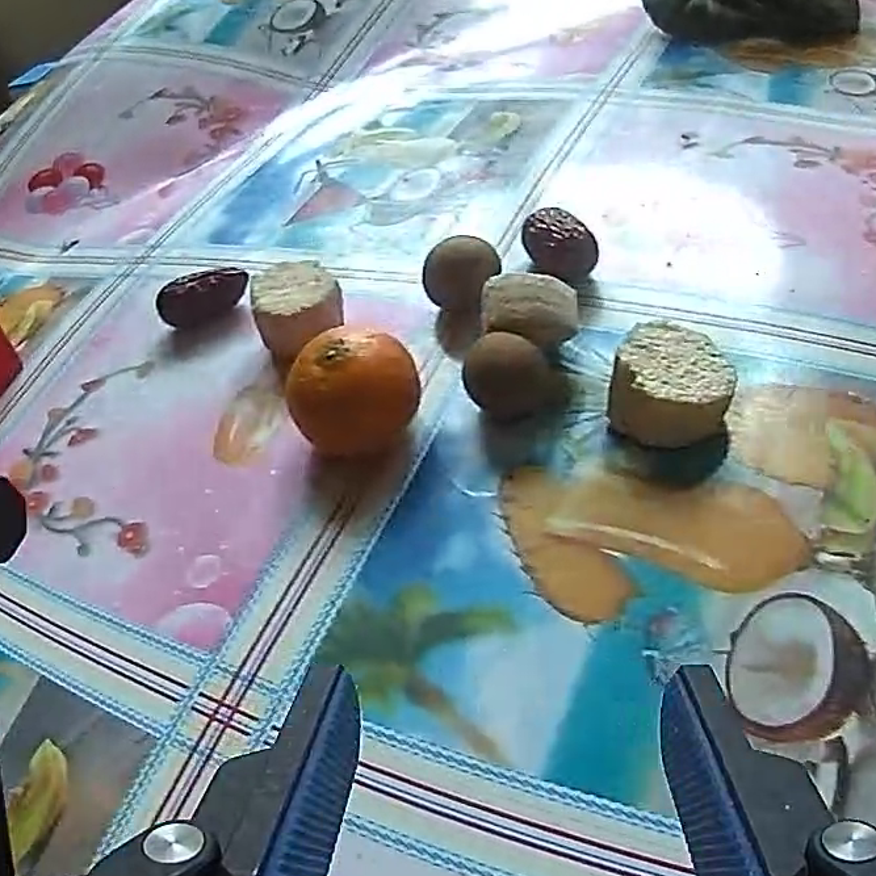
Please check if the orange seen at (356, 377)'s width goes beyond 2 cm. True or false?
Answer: true
